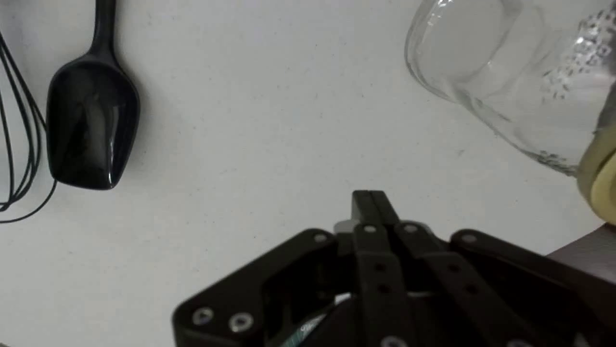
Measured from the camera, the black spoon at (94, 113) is 22.2cm away.
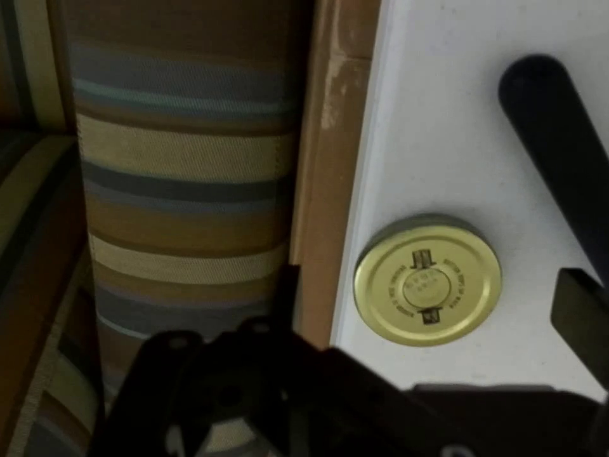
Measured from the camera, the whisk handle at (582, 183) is 16.8cm away.
